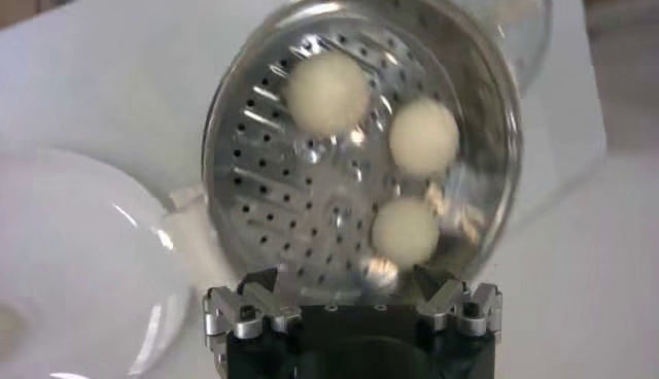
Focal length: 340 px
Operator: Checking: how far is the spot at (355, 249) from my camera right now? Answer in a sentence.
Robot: From the viewpoint of this photo, the spot at (355, 249) is 36.8 centimetres away.
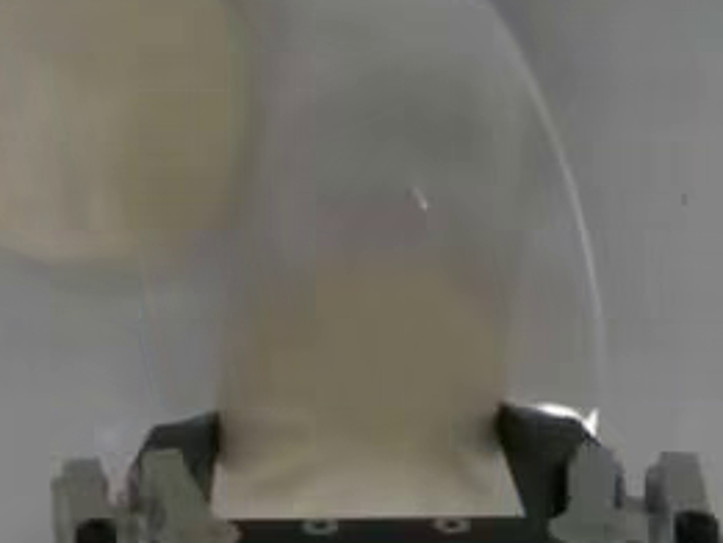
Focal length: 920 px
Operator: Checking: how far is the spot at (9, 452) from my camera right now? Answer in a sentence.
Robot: From the viewpoint of this photo, the spot at (9, 452) is 25.0 centimetres away.
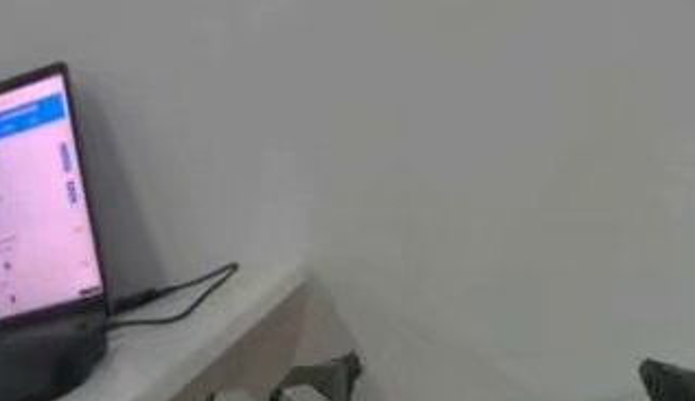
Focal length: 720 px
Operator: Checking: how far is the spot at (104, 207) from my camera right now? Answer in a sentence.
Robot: From the viewpoint of this photo, the spot at (104, 207) is 80.9 centimetres away.
